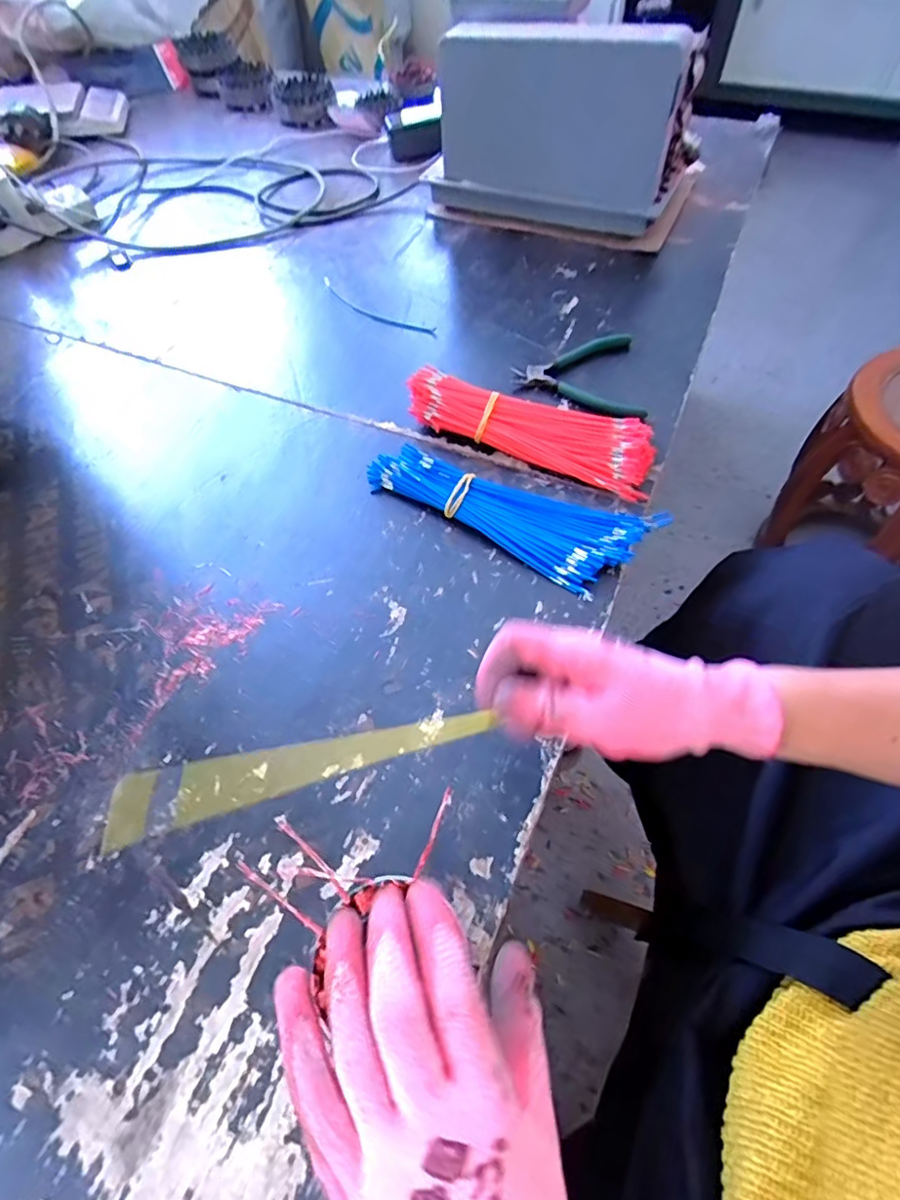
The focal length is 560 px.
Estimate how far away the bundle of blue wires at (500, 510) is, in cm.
51.3
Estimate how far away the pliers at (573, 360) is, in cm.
62.5
